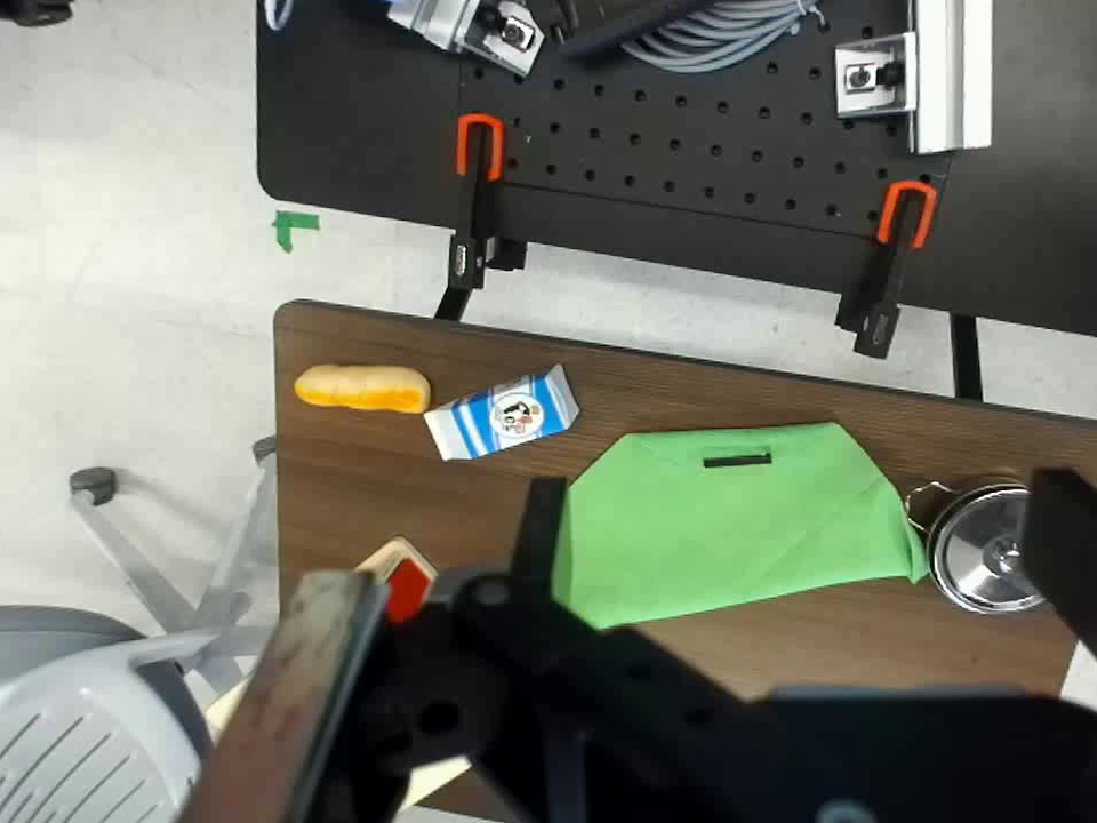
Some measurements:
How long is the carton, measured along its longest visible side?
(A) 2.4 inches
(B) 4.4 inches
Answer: (B)
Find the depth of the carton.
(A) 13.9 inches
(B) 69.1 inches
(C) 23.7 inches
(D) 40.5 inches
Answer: (C)
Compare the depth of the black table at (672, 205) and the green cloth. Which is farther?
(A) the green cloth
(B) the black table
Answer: (A)
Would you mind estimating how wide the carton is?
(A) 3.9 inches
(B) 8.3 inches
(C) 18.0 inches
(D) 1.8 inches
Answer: (D)
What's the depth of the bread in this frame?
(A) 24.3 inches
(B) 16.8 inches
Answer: (A)
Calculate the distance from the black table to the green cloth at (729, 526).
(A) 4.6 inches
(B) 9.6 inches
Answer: (B)
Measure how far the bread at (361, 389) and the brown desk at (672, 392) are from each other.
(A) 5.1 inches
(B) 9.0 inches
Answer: (B)
